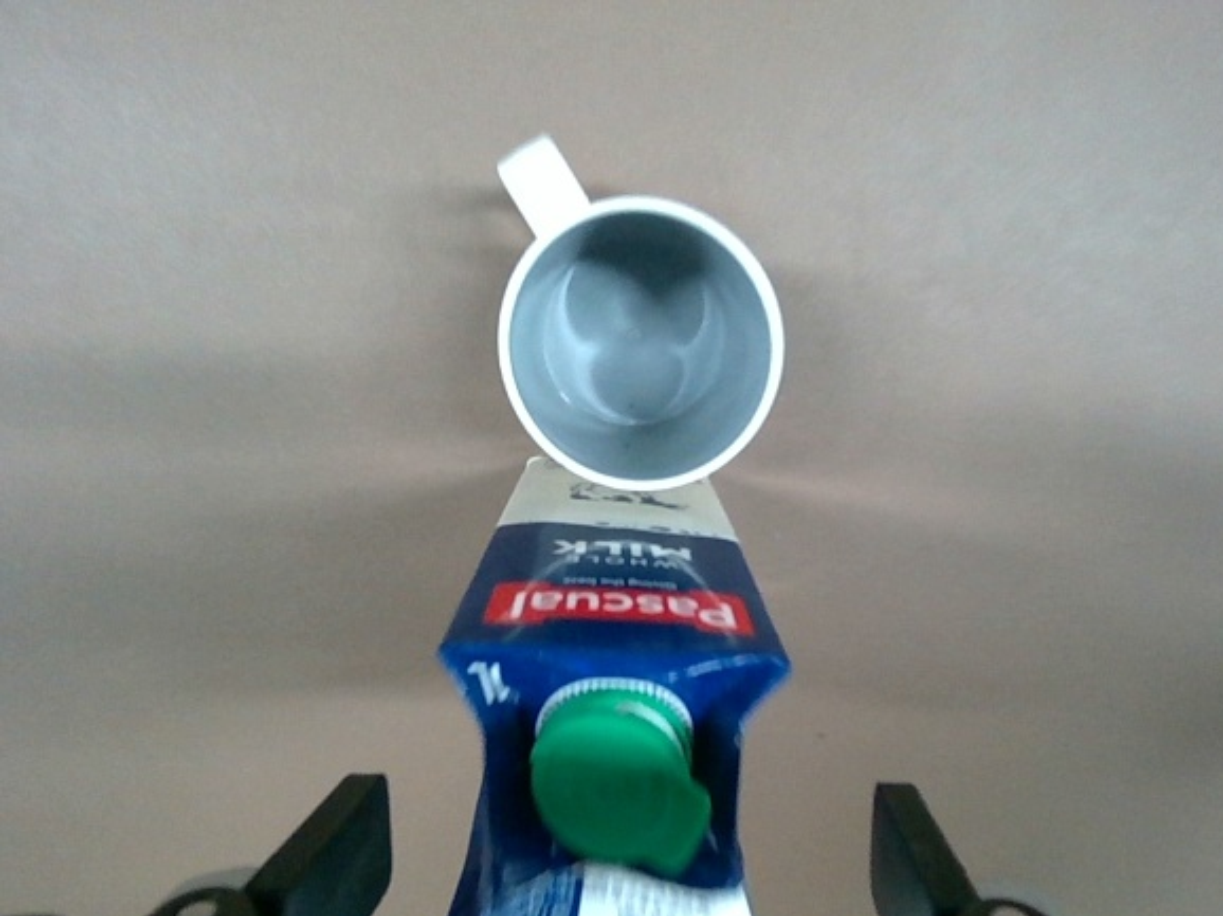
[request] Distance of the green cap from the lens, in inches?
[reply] The range from the camera to the green cap is 6.1 inches.
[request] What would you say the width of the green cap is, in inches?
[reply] The span of the green cap from edge to edge is 1.4 inches.
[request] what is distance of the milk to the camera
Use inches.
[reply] The depth of the milk is 7.0 inches.
